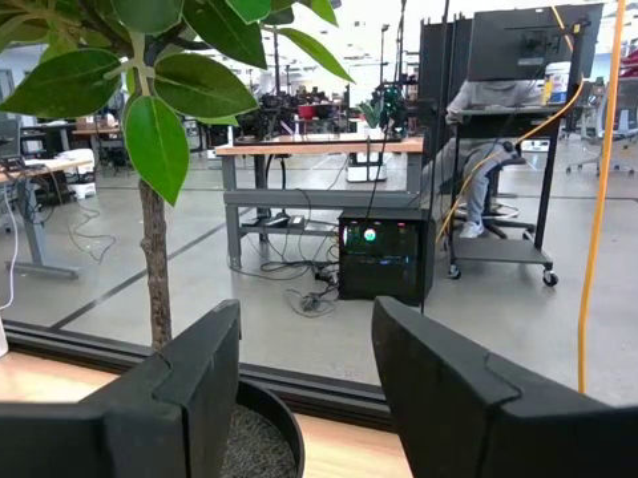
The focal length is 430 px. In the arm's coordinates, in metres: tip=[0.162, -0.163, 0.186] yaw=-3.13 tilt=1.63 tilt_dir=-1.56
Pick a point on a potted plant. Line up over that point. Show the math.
Potted plant: pixel (133, 40)
Spot straight below the gripper: below the image
Error right in the image ~ -0.044 m
Error up in the image ~ 0.043 m
Image right, in the arm's axes = (cos(yaw), sin(yaw)) = (cos(-3.13), sin(-3.13)) = (-1.000, -0.012)
Image up, in the arm's axes = (-sin(yaw), cos(yaw)) = (0.012, -1.000)
Move = error right * image right + error up * image up = -0.044 * (-1.000, -0.012) + 0.043 * (0.012, -1.000) = (0.045, -0.042) m
New position = tip + move = (0.162, -0.163) + (0.045, -0.042) = (0.207, -0.205) m
Length of the move = sqrt(0.045**2 + (-0.042)**2) = 0.062 m
Lined up already (within 0.02 m)? 0.062 >= 0.02, so no
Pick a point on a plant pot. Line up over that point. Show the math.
Plant pot: pixel (266, 456)
Spot straight below the gripper: below the image
Error right in the image ~ -0.018 m
Error up in the image ~ 0.079 m
Image right, in the arm's axes = (cos(yaw), sin(yaw)) = (cos(-3.13), sin(-3.13)) = (-1.000, -0.012)
Image up, in the arm's axes = (-sin(yaw), cos(yaw)) = (0.012, -1.000)
Move = error right * image right + error up * image up = -0.018 * (-1.000, -0.012) + 0.079 * (0.012, -1.000) = (0.019, -0.079) m
New position = tip + move = (0.162, -0.163) + (0.019, -0.079) = (0.181, -0.242) m
Length of the move = sqrt(0.019**2 + (-0.079)**2) = 0.081 m
Lined up already (within 0.02 m)? 0.081 >= 0.02, so no
